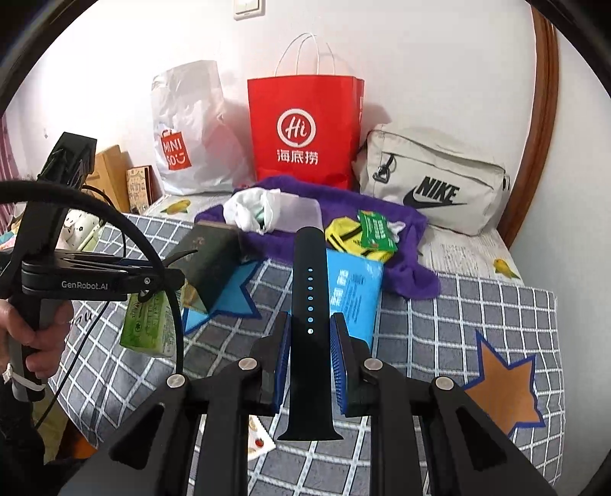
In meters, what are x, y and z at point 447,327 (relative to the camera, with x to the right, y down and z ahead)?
(0.188, 0.093, 0.274)

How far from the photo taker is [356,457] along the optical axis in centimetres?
16.1

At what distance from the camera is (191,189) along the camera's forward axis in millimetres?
517

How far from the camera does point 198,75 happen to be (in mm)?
332

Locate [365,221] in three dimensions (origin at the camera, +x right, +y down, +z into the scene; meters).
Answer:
(0.095, -0.067, 0.395)

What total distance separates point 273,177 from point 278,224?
0.178 m

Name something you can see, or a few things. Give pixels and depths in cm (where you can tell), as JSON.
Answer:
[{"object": "purple cloth", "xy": [343, 206], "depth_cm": 47.7}, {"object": "glove", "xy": [248, 210], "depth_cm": 37.8}, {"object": "black cable", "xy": [129, 227]}, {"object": "white plastic bag", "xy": [187, 126], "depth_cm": 39.3}, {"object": "blue tissue pack", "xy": [354, 290], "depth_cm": 24.8}, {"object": "beige sling bag", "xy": [431, 179], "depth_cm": 40.8}]

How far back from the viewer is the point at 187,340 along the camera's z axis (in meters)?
0.255

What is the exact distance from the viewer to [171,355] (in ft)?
0.522

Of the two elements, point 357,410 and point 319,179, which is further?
point 319,179

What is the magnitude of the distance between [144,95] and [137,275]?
870mm

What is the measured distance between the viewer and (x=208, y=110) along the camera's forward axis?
391 millimetres

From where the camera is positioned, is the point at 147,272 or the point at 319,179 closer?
the point at 147,272

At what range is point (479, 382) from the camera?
20.7 centimetres

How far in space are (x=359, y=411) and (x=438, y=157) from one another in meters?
0.494

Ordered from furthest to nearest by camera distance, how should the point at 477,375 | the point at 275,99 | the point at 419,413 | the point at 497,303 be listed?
the point at 275,99, the point at 497,303, the point at 477,375, the point at 419,413

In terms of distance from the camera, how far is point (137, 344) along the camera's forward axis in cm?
14.4

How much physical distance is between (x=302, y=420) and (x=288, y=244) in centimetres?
27.2
